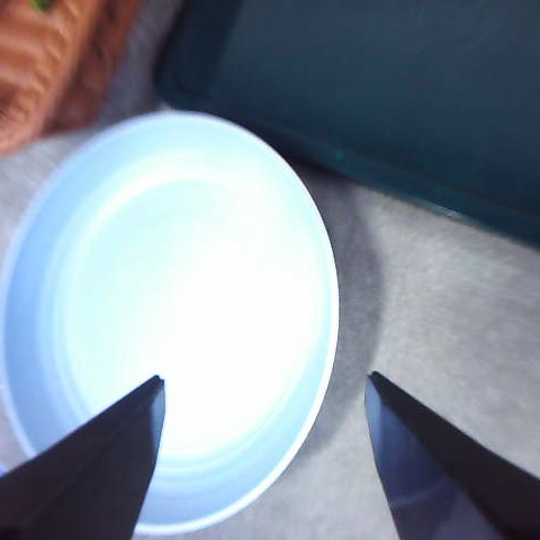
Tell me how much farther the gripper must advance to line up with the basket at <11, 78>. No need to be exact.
about 26 cm
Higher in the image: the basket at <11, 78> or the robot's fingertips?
the basket at <11, 78>
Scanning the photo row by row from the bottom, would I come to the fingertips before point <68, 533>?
nope
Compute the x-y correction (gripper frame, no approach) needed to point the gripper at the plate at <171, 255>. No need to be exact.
left 5 cm; down 2 cm
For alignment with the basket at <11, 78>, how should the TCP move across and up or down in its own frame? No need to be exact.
left 17 cm; up 7 cm
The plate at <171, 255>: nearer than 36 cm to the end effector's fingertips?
yep
